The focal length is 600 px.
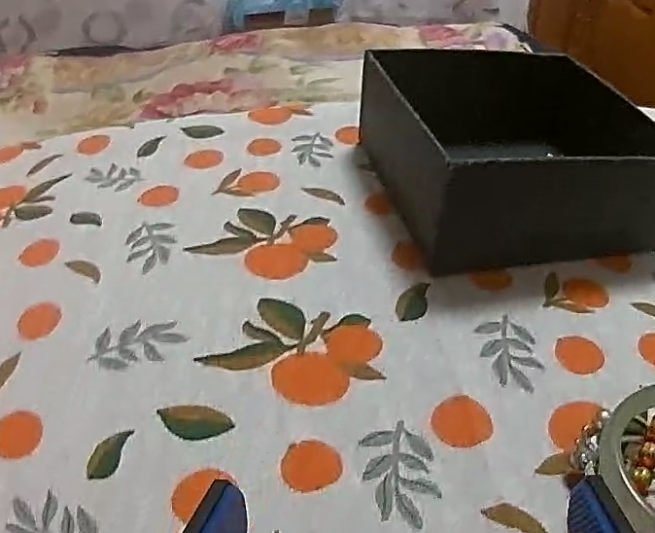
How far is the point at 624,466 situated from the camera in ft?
0.523

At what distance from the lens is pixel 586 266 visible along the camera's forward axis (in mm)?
260

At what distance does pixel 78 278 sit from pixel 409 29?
4.553 feet

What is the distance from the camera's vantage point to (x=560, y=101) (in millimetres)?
336

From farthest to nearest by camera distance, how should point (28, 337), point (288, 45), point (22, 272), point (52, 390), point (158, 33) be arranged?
point (158, 33) > point (288, 45) > point (22, 272) > point (28, 337) > point (52, 390)

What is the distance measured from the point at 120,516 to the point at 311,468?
6.3cm

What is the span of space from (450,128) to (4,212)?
0.846 feet

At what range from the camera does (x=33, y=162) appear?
33.2 centimetres

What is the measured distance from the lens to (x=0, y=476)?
6.81 inches

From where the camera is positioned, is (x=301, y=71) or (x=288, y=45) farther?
(x=288, y=45)

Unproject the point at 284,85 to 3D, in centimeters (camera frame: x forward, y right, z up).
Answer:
(117.8, -9.4, 36.8)

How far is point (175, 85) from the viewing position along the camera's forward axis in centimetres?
119.4

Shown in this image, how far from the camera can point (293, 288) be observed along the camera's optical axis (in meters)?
0.246

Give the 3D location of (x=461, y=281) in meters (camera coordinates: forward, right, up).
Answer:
(0.249, 0.057, -0.006)

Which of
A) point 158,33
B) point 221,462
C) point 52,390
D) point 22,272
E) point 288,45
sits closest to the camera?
point 221,462

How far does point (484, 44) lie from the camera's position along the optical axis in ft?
4.616

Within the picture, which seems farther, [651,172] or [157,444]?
[651,172]

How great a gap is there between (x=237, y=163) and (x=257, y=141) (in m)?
0.027

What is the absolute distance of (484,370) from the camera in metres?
0.211

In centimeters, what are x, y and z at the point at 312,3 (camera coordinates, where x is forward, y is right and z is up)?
(191.1, -7.3, 90.0)

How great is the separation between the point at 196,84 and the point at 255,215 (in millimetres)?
1001

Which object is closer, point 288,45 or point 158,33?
point 288,45

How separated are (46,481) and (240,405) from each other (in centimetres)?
7.3
